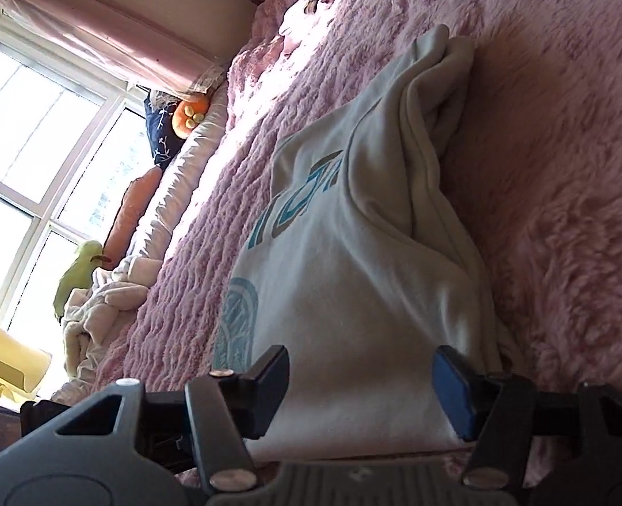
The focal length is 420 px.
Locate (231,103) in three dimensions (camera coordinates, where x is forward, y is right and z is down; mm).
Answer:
(1628, -323, -585)

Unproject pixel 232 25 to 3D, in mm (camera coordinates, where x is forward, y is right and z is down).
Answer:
(2002, -435, -1167)

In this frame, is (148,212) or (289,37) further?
(148,212)

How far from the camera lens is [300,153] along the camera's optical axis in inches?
16.99

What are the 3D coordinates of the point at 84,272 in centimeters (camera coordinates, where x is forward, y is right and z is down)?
(164.7, -95.6, 8.0)

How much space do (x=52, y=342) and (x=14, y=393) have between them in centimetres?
74.3

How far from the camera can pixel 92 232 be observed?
2171 mm

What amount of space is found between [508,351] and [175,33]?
2.09 meters

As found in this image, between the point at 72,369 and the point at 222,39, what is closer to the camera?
the point at 72,369

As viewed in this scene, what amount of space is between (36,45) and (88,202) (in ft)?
3.77

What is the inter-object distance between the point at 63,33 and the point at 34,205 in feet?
3.05

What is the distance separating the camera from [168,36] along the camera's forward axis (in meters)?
1.71

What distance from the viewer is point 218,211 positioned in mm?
823

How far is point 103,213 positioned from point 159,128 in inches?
25.92

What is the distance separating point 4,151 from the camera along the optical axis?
6.488ft

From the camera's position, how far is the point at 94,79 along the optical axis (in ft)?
7.57

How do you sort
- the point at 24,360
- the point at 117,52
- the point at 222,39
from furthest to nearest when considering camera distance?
the point at 222,39 → the point at 117,52 → the point at 24,360

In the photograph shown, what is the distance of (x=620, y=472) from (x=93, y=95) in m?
2.87

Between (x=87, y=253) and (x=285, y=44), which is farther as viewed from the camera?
(x=87, y=253)

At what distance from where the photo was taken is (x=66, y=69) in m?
2.22

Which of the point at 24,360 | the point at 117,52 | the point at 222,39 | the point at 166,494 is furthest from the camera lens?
the point at 222,39

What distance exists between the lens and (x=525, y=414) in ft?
0.24

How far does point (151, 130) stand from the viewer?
1.93 metres
